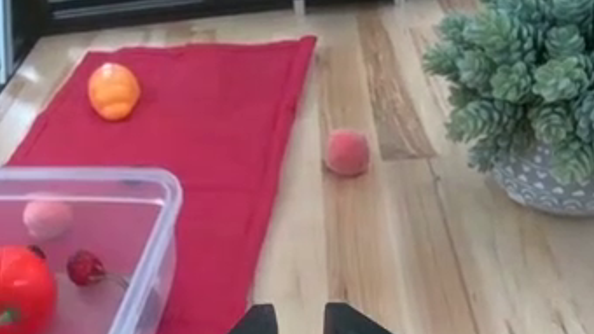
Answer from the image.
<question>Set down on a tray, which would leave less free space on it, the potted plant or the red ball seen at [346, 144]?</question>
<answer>The potted plant</answer>
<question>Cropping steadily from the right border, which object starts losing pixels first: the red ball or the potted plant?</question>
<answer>The potted plant</answer>
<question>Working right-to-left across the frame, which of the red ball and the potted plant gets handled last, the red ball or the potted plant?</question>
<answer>The red ball</answer>
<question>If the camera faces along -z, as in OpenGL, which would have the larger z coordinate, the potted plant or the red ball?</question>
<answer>The potted plant</answer>
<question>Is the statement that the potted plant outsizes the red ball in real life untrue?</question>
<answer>No</answer>
